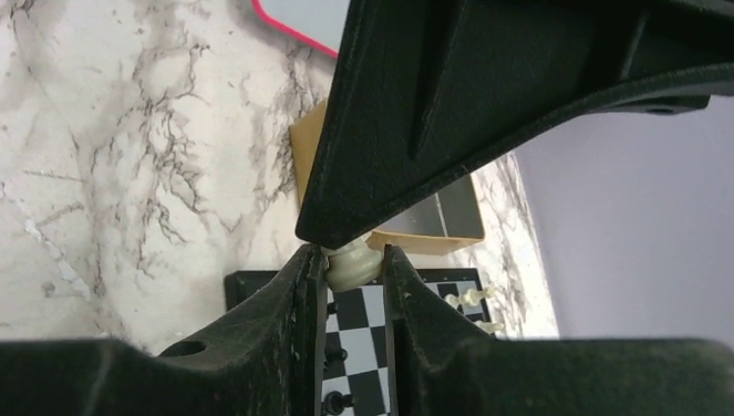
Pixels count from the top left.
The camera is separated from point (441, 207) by 0.527 m.
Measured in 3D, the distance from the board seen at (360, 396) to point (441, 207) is 0.240 m.
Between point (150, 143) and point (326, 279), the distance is 0.240 m.
